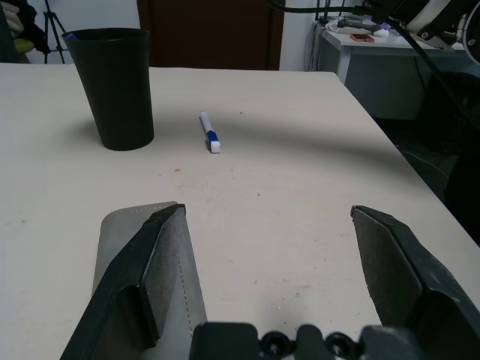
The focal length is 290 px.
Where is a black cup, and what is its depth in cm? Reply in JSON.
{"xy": [110, 56], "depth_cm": 26.6}
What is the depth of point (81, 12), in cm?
189.0
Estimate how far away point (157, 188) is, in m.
0.272
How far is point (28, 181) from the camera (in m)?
0.278
